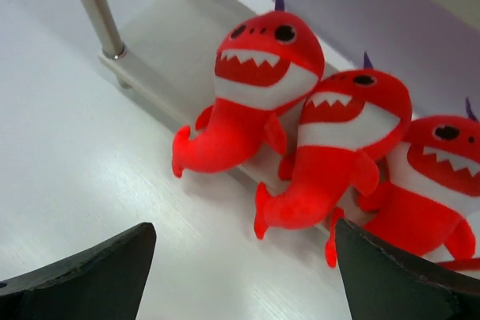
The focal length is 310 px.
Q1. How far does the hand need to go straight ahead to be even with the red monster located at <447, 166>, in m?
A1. Along where the gripper points, the separation between its tips and the red monster located at <447, 166> is 0.126 metres.

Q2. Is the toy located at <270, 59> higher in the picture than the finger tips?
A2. Yes.

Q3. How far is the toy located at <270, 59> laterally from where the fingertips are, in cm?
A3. The horizontal offset in the image from the tool tip to the toy located at <270, 59> is 2.1 centimetres right.

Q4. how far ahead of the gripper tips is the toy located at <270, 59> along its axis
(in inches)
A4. Measured along the approach axis, the fingertips are short of the toy located at <270, 59> by 7.8 inches.

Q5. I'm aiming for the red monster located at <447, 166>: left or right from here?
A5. To reach the red monster located at <447, 166>, the hand has to go right.

